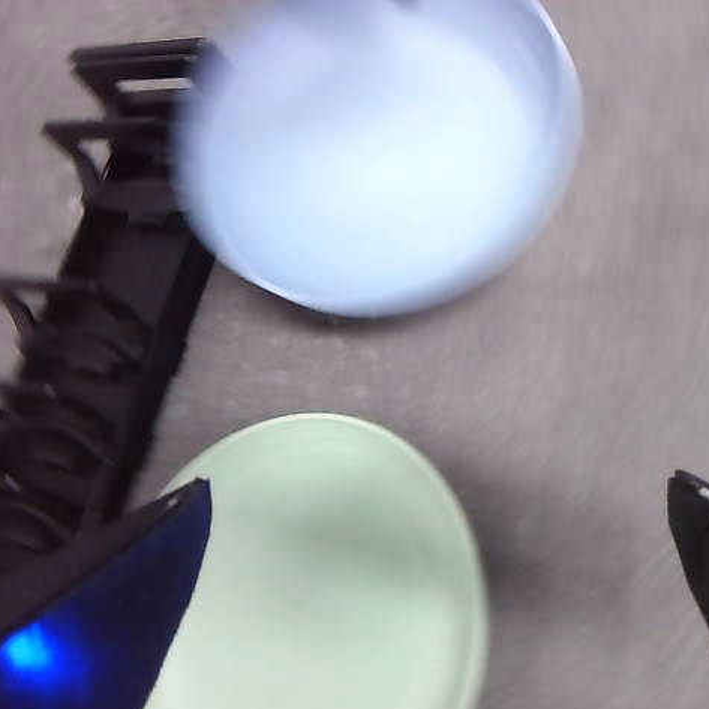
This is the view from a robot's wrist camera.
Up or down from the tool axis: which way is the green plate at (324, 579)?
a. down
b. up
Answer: a.
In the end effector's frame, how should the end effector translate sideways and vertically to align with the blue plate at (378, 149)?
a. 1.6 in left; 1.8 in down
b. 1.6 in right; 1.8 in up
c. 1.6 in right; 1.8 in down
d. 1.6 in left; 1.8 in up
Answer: d.
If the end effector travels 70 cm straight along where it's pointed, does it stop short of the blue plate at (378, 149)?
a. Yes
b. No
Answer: b.
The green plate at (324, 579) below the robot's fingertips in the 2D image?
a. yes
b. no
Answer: a.
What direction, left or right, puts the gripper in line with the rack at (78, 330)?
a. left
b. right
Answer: a.
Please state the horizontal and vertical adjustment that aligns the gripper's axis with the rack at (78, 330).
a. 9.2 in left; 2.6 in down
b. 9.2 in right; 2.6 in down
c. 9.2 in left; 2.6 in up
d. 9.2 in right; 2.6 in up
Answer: a.
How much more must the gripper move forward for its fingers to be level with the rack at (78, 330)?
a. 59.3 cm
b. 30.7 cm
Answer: b.
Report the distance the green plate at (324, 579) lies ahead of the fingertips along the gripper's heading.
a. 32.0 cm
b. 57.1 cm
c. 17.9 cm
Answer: c.
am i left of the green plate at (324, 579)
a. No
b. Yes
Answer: a.
